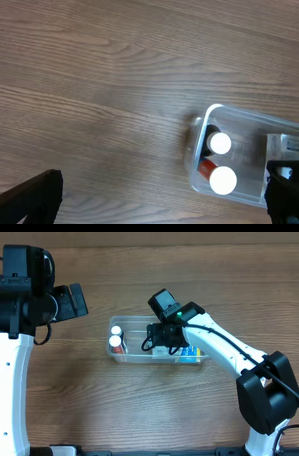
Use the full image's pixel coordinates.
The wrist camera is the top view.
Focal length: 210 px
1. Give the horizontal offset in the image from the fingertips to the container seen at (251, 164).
About 17.1cm to the right, I think.
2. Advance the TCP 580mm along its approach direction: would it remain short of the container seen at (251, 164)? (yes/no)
No.
